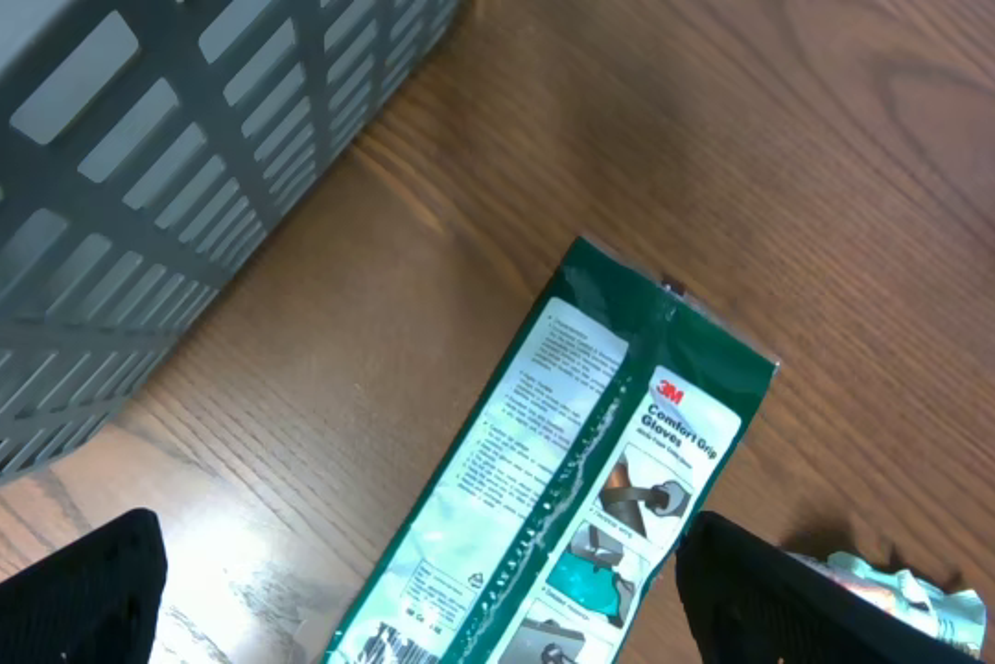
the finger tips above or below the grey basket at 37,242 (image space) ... below
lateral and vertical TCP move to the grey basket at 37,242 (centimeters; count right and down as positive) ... -8, -3
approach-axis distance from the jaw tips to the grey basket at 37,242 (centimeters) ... 5
